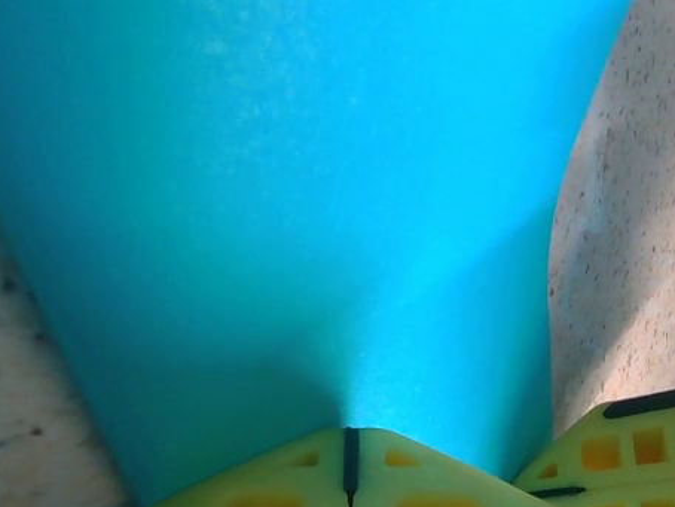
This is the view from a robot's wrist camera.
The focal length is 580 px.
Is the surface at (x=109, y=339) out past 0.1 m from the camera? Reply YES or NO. NO
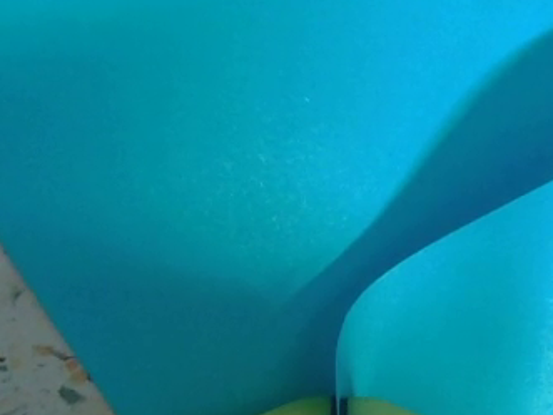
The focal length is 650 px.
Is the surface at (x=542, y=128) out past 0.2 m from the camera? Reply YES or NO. NO
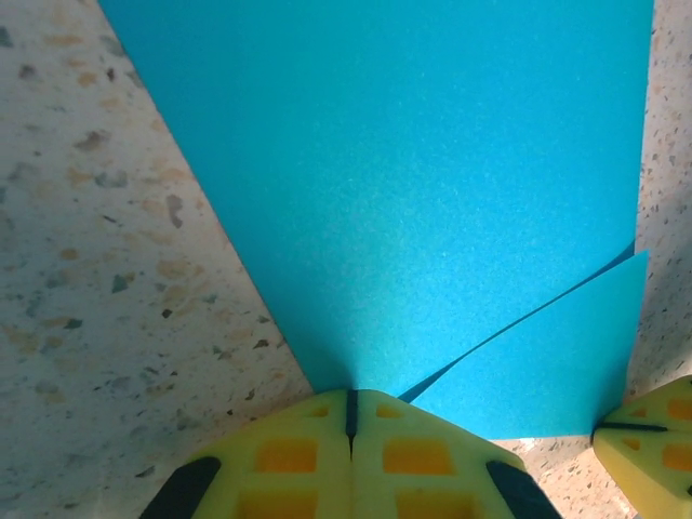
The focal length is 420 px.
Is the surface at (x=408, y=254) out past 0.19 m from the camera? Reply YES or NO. NO
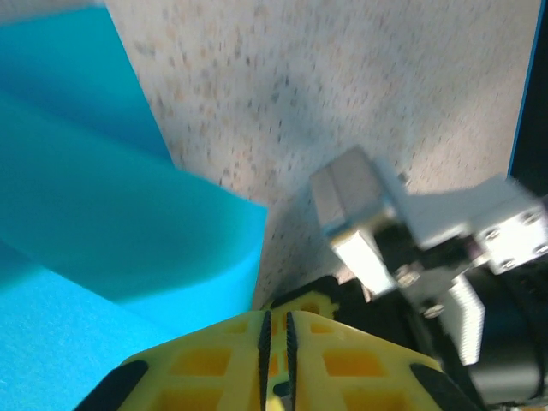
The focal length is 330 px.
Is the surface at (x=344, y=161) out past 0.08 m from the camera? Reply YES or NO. YES
